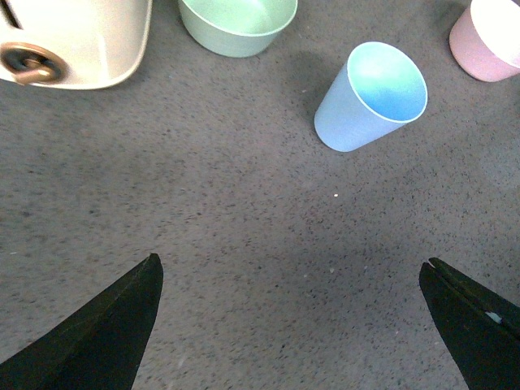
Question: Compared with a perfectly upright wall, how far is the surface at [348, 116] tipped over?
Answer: About 7 deg.

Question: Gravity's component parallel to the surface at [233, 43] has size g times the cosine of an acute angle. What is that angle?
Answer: About 15 deg.

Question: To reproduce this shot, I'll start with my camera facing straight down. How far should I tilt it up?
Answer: About 26 deg.

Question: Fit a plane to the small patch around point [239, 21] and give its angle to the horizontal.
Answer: About 8 deg.

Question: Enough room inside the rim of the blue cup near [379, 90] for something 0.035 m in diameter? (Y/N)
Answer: Y.

